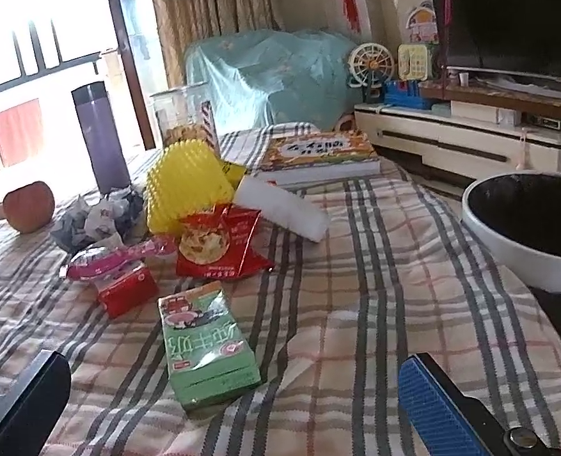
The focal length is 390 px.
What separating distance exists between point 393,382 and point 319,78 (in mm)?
1977

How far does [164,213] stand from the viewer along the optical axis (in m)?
0.335

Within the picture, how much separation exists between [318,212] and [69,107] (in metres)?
3.951

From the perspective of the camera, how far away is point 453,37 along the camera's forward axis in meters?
1.490

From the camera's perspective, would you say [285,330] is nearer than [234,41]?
Yes

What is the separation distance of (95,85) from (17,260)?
32.9cm

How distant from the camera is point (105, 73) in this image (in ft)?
11.576

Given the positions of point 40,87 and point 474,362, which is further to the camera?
point 40,87

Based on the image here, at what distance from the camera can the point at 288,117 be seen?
191.0 centimetres

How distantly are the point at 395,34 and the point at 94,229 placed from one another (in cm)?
214.1

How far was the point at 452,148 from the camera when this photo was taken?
5.111 feet

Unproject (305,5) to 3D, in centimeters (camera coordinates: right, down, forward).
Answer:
(21.9, -158.8, 250.0)

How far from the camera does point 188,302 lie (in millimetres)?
261

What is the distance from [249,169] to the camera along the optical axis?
0.613 m

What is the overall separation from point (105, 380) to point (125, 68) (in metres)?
2.692

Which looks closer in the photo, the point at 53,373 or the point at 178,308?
the point at 53,373

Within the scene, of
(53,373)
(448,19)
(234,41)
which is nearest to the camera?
(53,373)

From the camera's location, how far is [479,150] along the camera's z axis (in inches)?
56.66

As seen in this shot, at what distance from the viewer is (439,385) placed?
0.087 metres

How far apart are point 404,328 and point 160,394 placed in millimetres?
161

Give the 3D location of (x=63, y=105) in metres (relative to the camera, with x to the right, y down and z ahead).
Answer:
(-2.145, -1.258, 3.385)

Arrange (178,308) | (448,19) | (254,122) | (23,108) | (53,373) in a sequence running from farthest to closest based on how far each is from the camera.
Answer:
(23,108) > (254,122) > (448,19) > (178,308) > (53,373)

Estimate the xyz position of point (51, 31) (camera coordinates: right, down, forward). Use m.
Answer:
(-2.217, -2.011, 3.096)
